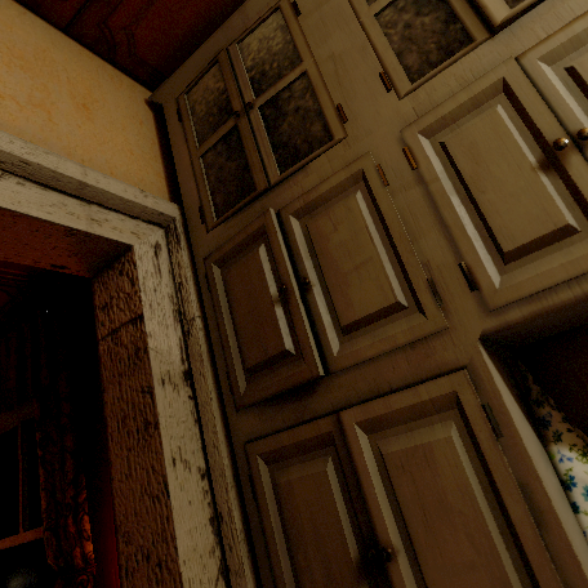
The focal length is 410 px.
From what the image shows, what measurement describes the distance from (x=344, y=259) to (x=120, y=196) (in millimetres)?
696

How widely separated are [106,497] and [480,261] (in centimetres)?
218

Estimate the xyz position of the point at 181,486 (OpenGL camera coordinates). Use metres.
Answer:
(-0.27, -0.47, -1.01)

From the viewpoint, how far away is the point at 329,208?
42.3 inches

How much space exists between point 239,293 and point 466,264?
0.60 meters

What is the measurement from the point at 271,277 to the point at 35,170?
2.14 feet

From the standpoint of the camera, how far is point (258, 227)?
115cm

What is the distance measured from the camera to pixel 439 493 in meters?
0.81

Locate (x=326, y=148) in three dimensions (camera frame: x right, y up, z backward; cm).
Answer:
(9, 39, -110)

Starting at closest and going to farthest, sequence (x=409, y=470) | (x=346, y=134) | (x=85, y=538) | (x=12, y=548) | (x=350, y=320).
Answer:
(x=409, y=470)
(x=350, y=320)
(x=346, y=134)
(x=85, y=538)
(x=12, y=548)

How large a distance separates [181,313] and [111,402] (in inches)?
12.3

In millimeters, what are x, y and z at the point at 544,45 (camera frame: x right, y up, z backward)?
(518, 514, -842)

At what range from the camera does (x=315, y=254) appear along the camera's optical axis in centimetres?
108

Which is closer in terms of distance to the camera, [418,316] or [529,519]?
[529,519]

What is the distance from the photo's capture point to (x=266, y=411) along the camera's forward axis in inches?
42.5

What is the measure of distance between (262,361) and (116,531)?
1.84ft

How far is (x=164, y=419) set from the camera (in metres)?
1.05

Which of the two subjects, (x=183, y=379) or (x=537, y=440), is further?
(x=183, y=379)

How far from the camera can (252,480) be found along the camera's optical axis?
1.07m

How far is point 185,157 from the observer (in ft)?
4.71

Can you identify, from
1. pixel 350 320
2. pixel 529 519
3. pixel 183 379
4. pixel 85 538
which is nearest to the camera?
pixel 529 519

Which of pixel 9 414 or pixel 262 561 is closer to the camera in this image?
pixel 262 561

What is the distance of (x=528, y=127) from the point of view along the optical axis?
84 centimetres
